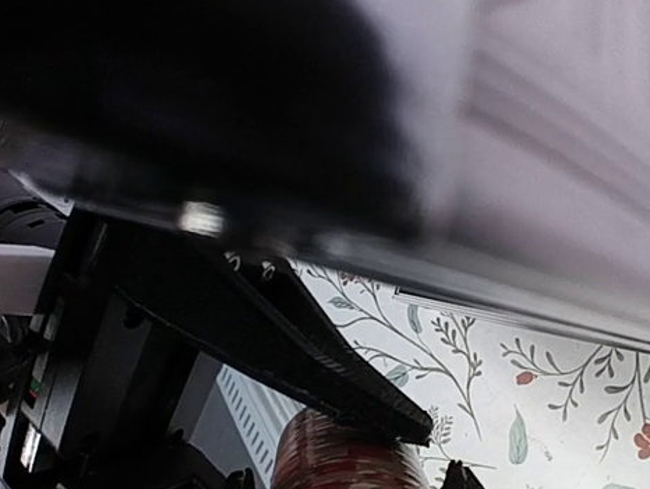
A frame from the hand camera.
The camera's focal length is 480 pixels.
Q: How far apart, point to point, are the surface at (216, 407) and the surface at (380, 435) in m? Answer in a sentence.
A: The distance is about 0.412 meters.
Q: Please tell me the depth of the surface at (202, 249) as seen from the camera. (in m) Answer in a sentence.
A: I'd estimate 0.103 meters.
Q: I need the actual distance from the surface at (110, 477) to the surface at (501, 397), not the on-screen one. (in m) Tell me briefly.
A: Straight line: 0.200 meters.
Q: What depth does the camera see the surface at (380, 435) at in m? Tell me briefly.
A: Approximately 0.103 meters.
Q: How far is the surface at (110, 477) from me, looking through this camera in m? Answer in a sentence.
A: It's roughly 0.119 meters from the lens.
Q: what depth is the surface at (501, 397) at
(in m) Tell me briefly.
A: Approximately 0.239 meters.
